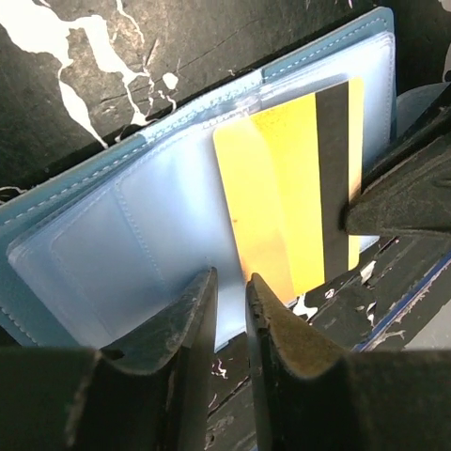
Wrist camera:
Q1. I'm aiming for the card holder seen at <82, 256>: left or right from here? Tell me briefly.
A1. Left for the card holder seen at <82, 256>.

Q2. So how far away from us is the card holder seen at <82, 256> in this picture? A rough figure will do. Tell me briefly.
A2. Approximately 0.12m.

